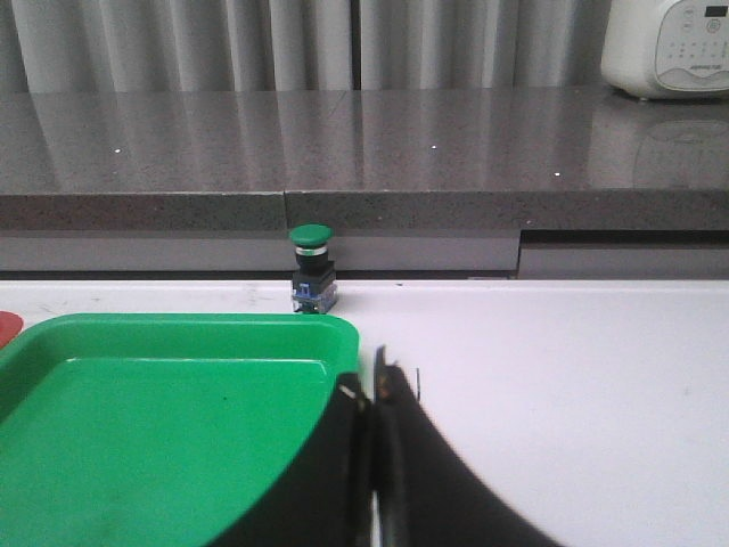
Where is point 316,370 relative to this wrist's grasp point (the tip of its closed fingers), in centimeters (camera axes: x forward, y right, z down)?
(31.0, -3.7, 5.2)

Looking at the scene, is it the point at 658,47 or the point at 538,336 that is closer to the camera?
the point at 538,336

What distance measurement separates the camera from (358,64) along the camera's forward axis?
3.622 feet

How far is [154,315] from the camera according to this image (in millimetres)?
451

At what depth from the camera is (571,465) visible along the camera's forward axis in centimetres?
33.8

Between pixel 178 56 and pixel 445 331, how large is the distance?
872 millimetres

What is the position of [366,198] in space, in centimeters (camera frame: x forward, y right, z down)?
(52.3, 0.5, -5.7)

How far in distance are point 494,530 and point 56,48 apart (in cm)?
129.9

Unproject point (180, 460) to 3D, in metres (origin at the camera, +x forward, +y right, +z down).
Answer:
(0.347, -0.111, 0.123)

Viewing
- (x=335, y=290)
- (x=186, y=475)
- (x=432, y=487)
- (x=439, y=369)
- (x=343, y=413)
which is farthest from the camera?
(x=335, y=290)

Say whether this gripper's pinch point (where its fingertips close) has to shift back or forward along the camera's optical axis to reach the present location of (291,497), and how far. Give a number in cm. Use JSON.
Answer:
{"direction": "back", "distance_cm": 4.6}

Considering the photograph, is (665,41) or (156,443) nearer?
(156,443)

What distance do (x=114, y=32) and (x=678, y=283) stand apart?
3.438 ft

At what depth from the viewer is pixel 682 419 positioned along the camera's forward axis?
0.370m

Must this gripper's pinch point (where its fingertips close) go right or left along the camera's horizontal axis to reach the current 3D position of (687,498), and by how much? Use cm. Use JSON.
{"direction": "right", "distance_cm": 17.8}

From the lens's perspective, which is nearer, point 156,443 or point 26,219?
point 156,443

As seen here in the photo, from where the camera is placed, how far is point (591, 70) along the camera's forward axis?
109.5 centimetres

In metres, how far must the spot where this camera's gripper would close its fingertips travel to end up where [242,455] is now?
0.262

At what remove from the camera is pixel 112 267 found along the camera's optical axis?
1.917 ft

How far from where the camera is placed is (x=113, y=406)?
1.296ft

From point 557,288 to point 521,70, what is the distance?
711 mm

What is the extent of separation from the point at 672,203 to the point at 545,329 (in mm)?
166

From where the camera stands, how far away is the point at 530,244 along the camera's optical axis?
0.547 m

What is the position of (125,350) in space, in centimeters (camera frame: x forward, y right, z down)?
(44.5, -18.5, 7.1)

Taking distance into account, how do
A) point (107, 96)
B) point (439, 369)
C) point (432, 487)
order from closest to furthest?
point (432, 487), point (439, 369), point (107, 96)

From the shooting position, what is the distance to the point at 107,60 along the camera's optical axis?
44.19 inches

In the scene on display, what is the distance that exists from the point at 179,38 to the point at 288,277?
711 millimetres
